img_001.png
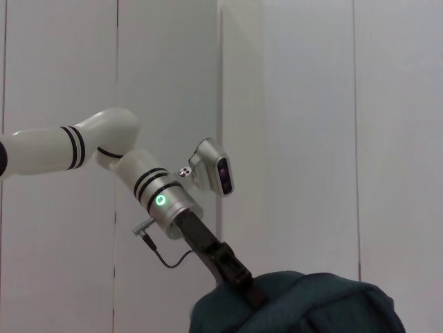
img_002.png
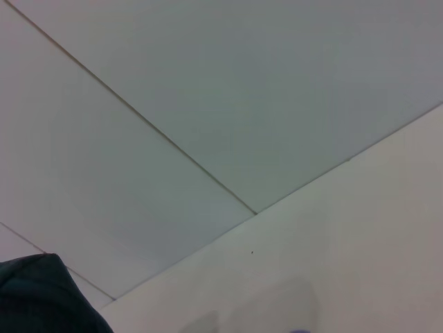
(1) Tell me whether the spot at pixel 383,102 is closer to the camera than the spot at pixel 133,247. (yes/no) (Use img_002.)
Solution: yes
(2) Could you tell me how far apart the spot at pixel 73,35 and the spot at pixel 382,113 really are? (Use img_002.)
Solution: Estimated: 0.29 meters.
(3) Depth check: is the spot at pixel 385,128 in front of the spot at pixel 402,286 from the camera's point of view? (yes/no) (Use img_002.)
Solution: no
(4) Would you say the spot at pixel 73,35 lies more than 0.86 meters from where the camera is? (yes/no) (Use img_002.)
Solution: no
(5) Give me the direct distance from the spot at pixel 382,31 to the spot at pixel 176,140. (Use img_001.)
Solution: I'd say 0.91 meters.
